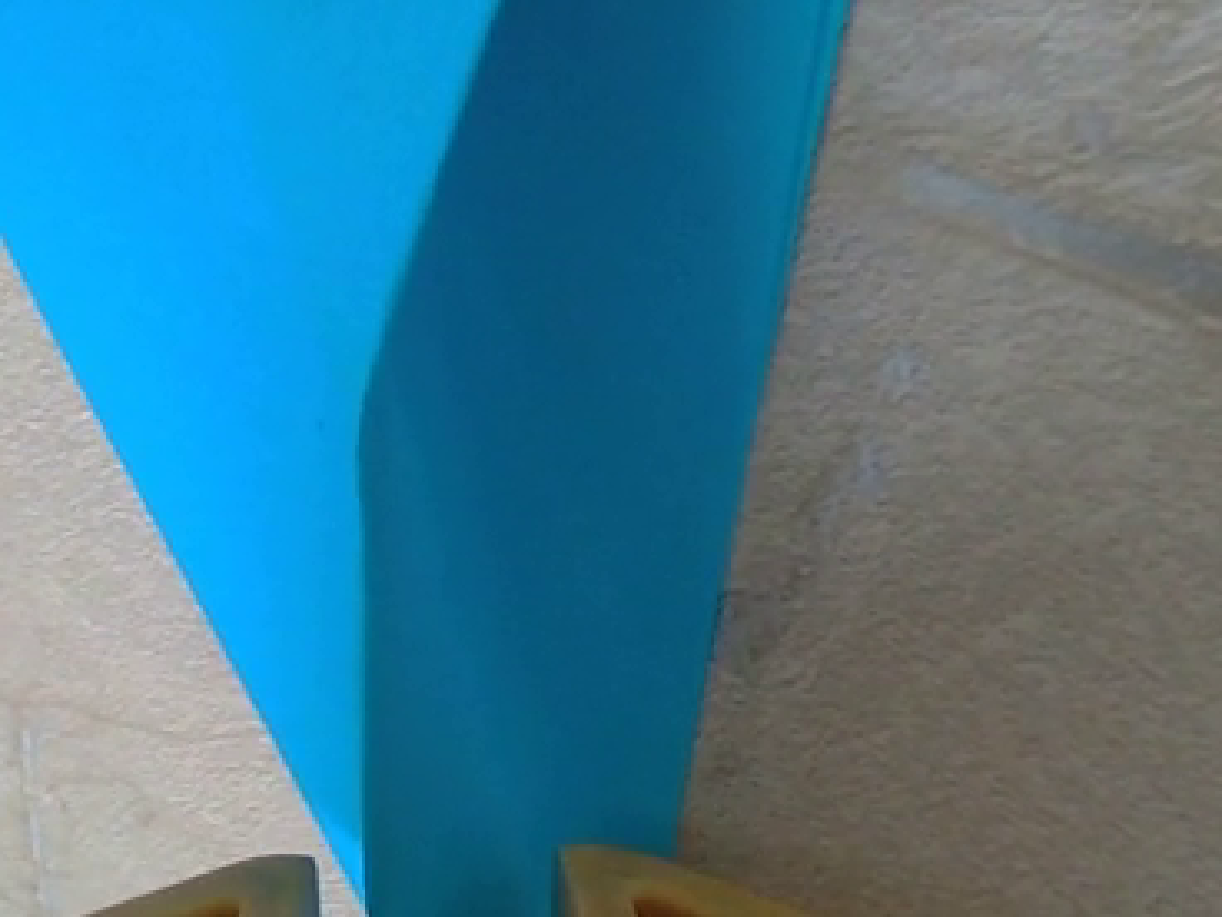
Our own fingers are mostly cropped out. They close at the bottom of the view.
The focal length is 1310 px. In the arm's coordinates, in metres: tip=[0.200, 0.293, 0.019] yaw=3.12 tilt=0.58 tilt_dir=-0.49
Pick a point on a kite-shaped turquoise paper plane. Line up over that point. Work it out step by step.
Kite-shaped turquoise paper plane: at (360, 11)
Spot straight below the gripper: (460, 890)
Gap right in the picture ≈ -0.008 m
Gap up in the picture ≈ 0.062 m
Picture right, in the arm's axes = (cos(yaw), sin(yaw)) = (cos(3.12), sin(3.12)) = (-1.000, 0.022)
Picture up, in the arm's axes = (-sin(yaw), cos(yaw)) = (-0.022, -1.000)
Move = gap right × picture right + gap up × picture up = -0.008 × (-1.000, 0.022) + 0.062 × (-0.022, -1.000) = (0.007, -0.062) m
New position = tip + move = (0.200, 0.293) + (0.007, -0.062) = (0.207, 0.231) m
Distance to move = √(0.007² + (-0.062)²) = 0.062 m
Lined up already (within 0.02 m)? 0.062 ≥ 0.02, so no
